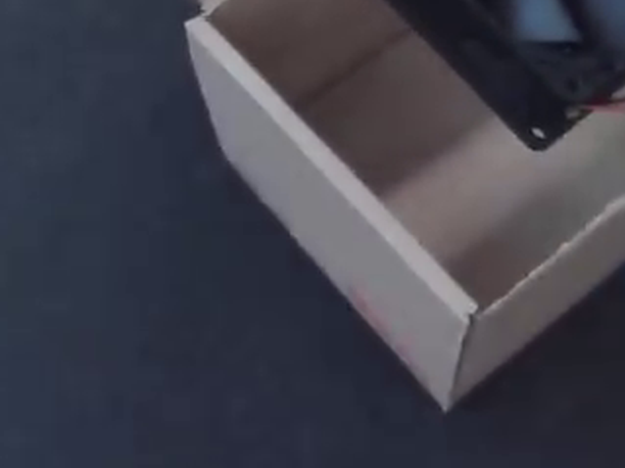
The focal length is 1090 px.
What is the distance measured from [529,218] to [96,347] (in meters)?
0.161

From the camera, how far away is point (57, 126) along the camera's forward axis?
0.412 metres

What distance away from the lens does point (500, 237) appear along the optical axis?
14.99 inches

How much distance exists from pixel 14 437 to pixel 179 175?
114mm

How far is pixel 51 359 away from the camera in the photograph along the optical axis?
37.3 centimetres

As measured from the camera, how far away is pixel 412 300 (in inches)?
12.07

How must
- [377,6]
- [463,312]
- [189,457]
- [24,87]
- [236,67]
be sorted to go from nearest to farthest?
[463,312] → [236,67] → [189,457] → [377,6] → [24,87]

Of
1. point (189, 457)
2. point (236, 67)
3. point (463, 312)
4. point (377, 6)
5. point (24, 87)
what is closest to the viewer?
point (463, 312)

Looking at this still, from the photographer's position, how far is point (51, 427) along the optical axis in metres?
0.363

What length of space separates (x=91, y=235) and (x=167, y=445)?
8.5cm

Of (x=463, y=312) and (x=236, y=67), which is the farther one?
(x=236, y=67)

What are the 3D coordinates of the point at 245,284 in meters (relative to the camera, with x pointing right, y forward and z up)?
(-0.023, 0.381, -0.018)

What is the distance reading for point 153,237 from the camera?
39.0cm

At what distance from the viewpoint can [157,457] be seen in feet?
1.171

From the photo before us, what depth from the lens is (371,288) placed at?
13.39 inches

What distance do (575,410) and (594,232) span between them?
0.292 feet

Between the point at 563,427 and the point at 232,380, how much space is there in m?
0.114

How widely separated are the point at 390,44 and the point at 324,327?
4.56 inches

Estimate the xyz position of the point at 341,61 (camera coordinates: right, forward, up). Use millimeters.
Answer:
(11, 399, 64)

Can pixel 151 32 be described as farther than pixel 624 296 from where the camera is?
Yes

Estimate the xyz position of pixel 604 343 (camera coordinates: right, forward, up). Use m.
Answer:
(0.102, 0.365, -0.037)

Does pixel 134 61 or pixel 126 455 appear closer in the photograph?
pixel 126 455

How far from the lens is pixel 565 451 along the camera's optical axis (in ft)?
1.150
